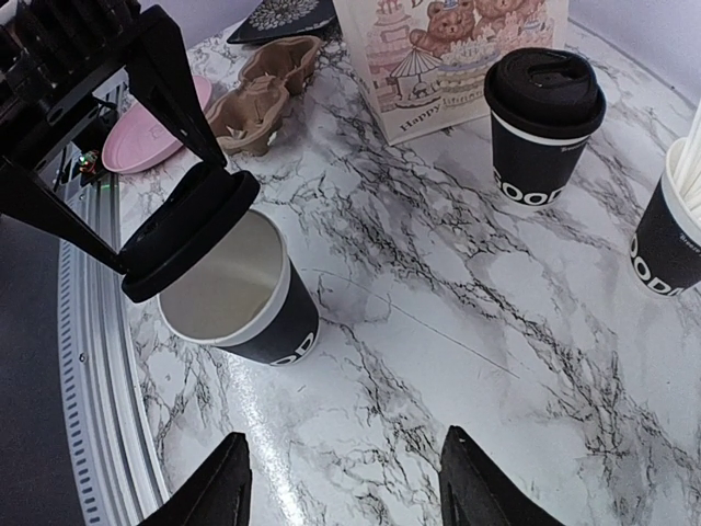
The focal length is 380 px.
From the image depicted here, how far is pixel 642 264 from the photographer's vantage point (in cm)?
22.4

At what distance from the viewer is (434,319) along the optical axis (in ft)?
0.909

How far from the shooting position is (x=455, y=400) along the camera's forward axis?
0.803ft

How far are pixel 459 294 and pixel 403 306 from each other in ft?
0.146

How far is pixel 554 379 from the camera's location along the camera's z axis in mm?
232

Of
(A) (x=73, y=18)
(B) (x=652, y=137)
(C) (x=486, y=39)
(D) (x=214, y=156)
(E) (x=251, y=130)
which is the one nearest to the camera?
(A) (x=73, y=18)

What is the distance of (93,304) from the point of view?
0.377 metres

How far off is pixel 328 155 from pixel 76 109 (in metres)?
0.266

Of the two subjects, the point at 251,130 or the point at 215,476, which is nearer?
the point at 215,476

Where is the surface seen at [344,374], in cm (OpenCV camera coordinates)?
(0.2, 8.5, 27.4)

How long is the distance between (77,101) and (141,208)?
0.329 meters

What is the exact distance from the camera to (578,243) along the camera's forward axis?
27.3 cm

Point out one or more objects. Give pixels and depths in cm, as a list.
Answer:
- open black paper cup [269,329]: 20.4 cm
- round black plastic lid [208,209]: 15.0 cm

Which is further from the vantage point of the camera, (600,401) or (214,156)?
(600,401)

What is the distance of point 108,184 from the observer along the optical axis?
0.481 m

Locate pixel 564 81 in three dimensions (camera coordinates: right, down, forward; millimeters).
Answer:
(149, -119, 203)

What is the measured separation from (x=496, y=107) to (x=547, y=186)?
80mm

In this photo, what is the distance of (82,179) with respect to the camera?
506 mm
